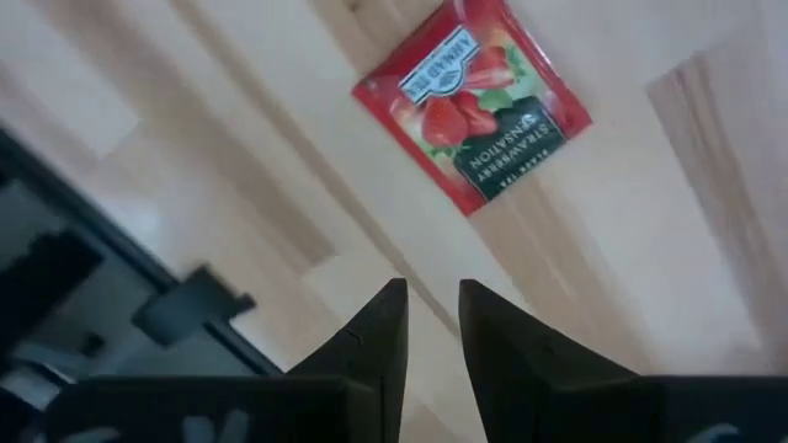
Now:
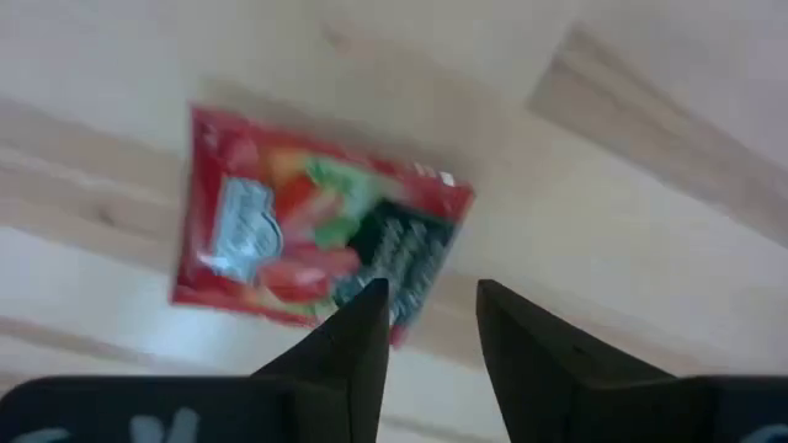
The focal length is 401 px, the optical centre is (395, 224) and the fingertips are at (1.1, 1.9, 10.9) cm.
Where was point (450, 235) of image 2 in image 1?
[557, 147]
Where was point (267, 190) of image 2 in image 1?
[476, 46]
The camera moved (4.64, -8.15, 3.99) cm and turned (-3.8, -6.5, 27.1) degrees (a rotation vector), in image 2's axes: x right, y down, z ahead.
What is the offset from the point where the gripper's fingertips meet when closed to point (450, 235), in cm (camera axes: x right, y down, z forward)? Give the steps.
Match in image 1: (557, 147)
Lens distortion: small
With the camera's turn undone = (557, 147) rotated by (3.8, 6.5, -27.1) degrees = (551, 34)
Parallax in y = 34 - 235 = -201 px
Pixels from centre = 34 - 224 = -190 px
Depth = (focal length · move down - pixels from centre · move ahead) / parallax = (401 · (-8.15) - (-190) · 3.99) / (-201) = (-3268.15 - (-758.1)) / (-201) = -2510.05 / (-201) = 12.5 cm
Right of the camera = (x - centre x) · depth / focal length = (450 - 395) · 12.5 / 401 = 1.7 cm
Down from the camera = (y - centre y) · depth / focal length = (235 - 224) · 12.5 / 401 = 0.3 cm
From the fingertips = (right, down, depth) - fingertips = (1.7, 0.3, 12.5) - (1.1, 1.9, 10.9) = (0.6, -1.6, 1.6) cm
Would the fingertips close on that exact spot? no
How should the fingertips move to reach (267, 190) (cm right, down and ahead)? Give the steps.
Match in image 1: (476, 46)
Lens distortion: small
With the camera's turn undone = (476, 46) rotated by (3.8, 6.5, -27.1) degrees = (424, -19)
Parallax in y = -19 - 190 = -209 px
Pixels from centre = -19 - 224 = -243 px
Depth = (focal length · move down - pixels from centre · move ahead) / parallax = (401 · (-8.15) - (-243) · 3.99) / (-209) = (-3268.15 - (-969.57)) / (-209) = -2298.58 / (-209) = 11.0 cm
Right of the camera = (x - centre x) · depth / focal length = (267 - 395) · 11.0 / 401 = -3.5 cm
Down from the camera = (y - centre y) · depth / focal length = (190 - 224) · 11.0 / 401 = -0.9 cm
From the fingertips = (right, down, depth) - fingertips = (-3.5, -0.9, 11.0) - (1.1, 1.9, 10.9) = (-4.6, -2.8, 0.1) cm
Would the fingertips close on that exact spot? no
